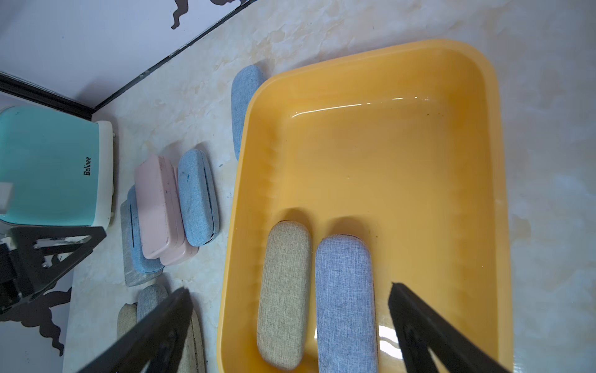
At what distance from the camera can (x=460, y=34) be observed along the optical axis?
24.8 cm

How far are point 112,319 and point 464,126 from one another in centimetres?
68.8

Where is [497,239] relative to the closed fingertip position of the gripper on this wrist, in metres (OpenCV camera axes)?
(0.148, -0.011, 0.055)

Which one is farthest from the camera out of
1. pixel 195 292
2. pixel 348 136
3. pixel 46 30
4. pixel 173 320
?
pixel 46 30

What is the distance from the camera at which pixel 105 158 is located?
1.715ft

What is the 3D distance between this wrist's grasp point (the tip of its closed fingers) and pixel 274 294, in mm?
178

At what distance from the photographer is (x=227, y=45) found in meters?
0.440

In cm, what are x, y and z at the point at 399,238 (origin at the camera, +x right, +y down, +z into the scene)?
(12.3, 6.0, 23.6)

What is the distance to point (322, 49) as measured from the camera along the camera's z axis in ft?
1.084

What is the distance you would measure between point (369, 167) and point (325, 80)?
11.5 centimetres

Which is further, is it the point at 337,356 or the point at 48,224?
the point at 48,224

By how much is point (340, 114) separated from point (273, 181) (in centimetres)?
13.0

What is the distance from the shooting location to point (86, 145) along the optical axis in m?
0.505

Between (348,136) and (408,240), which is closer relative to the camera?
(408,240)

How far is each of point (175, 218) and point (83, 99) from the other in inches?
24.23

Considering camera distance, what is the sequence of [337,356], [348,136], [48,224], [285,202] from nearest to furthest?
[337,356]
[348,136]
[285,202]
[48,224]

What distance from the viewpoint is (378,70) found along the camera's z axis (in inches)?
9.15

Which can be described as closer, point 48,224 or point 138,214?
point 138,214

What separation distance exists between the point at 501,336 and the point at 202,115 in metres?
0.494

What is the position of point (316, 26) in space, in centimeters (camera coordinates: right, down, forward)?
(4.1, -23.8, 34.4)

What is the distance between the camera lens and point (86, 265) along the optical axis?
538 mm

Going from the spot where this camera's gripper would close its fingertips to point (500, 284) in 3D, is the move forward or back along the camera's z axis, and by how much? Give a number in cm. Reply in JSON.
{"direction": "forward", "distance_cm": 5.3}

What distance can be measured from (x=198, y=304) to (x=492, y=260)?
0.390 m

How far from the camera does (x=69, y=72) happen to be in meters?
0.559

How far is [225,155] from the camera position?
0.383m

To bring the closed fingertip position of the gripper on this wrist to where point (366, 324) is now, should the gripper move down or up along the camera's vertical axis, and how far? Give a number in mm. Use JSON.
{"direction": "down", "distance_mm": 82}

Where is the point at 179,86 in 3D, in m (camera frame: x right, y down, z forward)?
(-0.264, -0.209, 0.492)
